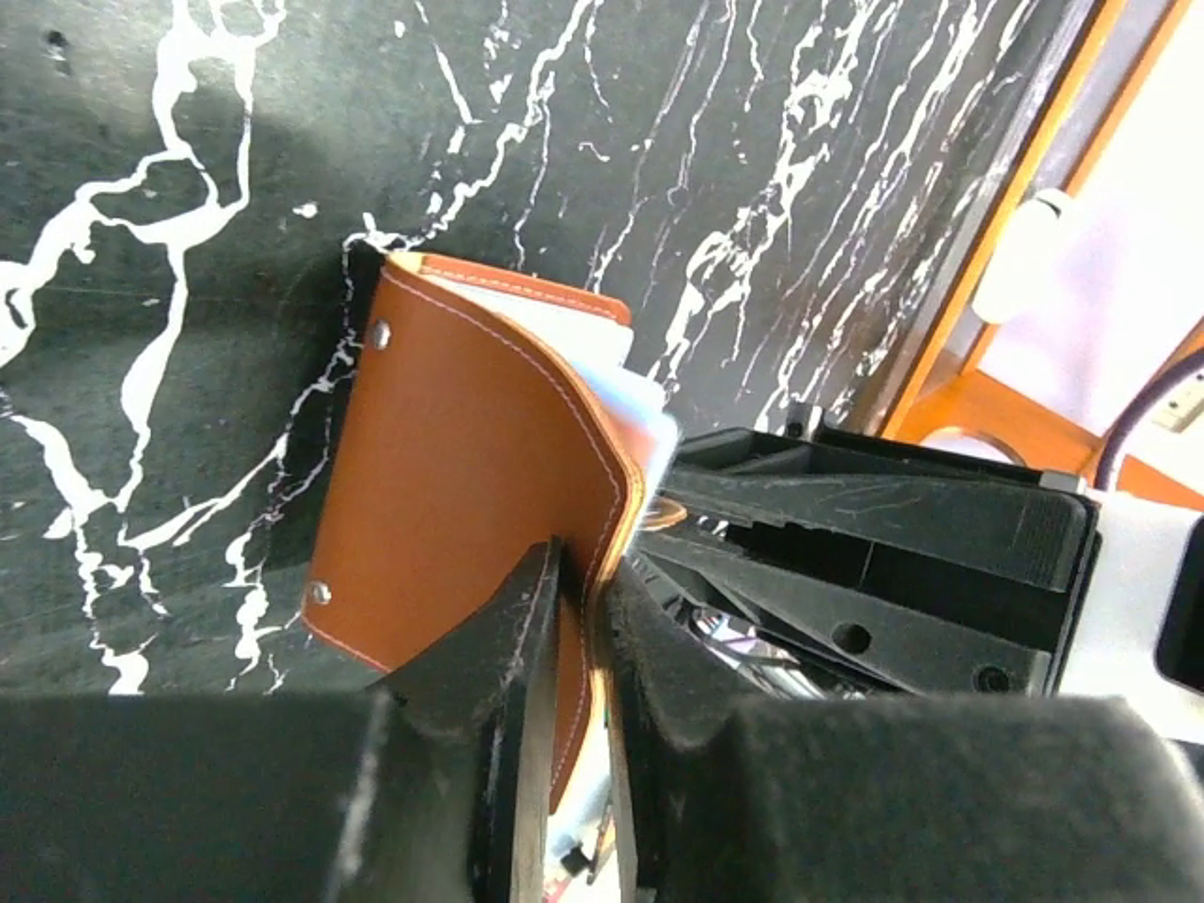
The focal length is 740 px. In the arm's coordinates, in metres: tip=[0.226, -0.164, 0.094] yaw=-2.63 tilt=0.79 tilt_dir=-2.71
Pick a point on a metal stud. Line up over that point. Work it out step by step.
Metal stud: pixel (382, 333)
Going straight down, the gripper lands at: (359, 354)
Offset right in the picture ≈ -0.001 m
Offset up in the picture ≈ 0.020 m
Picture right, in the arm's axes = (cos(yaw), sin(yaw)) = (cos(-2.63), sin(-2.63)) = (-0.872, -0.490)
Picture up, in the arm's axes = (-sin(yaw), cos(yaw)) = (0.490, -0.872)
Move = offset right × picture right + offset up × picture up = -0.001 × (-0.872, -0.490) + 0.020 × (0.490, -0.872) = (0.011, -0.017) m
Goal = tip + move = (0.226, -0.164) + (0.011, -0.017) = (0.237, -0.181) m
Distance to move = √(0.011² + (-0.017)²) = 0.02025 m
Lined up before moving (within 0.02 m)? 0.02025 ≥ 0.02, so no
